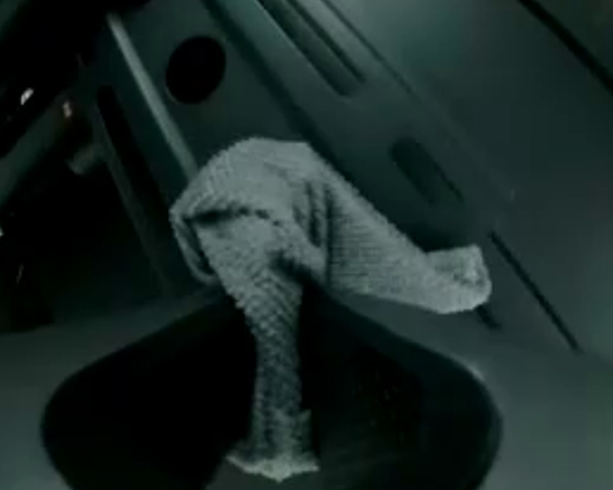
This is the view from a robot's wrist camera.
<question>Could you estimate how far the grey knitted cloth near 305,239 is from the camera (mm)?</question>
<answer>105 millimeters</answer>
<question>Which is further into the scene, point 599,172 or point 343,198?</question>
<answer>point 599,172</answer>
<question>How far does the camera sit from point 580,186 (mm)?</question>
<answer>172 millimeters</answer>
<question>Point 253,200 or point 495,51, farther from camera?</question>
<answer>point 495,51</answer>
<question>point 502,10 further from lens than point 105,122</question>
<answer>yes</answer>
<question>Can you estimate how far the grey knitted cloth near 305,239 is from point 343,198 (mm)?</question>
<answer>20 millimeters</answer>
